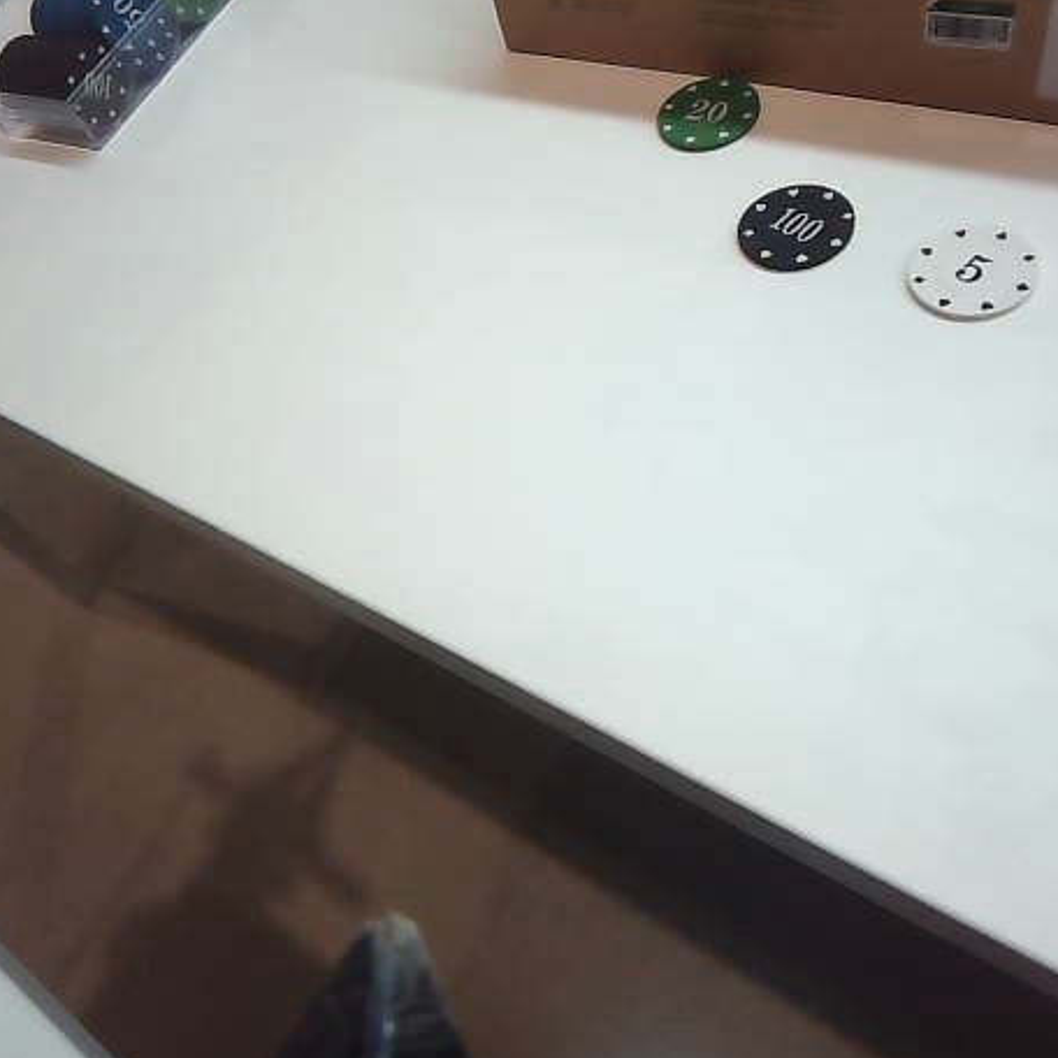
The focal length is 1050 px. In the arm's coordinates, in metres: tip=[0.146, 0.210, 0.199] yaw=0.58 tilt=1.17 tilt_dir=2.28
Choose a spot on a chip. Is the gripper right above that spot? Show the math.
Chip: pixel (706, 112)
Where the gripper would land: below the image
Offset right in the image ≈ 0.041 m
Offset up in the image ≈ 0.340 m
Image right, in the arm's axes = (cos(yaw), sin(yaw)) = (cos(0.58), sin(0.58)) = (0.836, 0.548)
Image up, in the arm's axes = (-sin(yaw), cos(yaw)) = (-0.548, 0.836)
Move = offset right · image right + offset up · image up = 0.041 · (0.836, 0.548) + 0.340 · (-0.548, 0.836) = (-0.152, 0.307) m
Target = tip + move = (0.146, 0.210) + (-0.152, 0.307) = (-0.006, 0.517) m
Distance to move = √((-0.152)² + 0.307²) = 0.343 m
Lined up (within 0.02 m)? 0.343 ≥ 0.02, so no
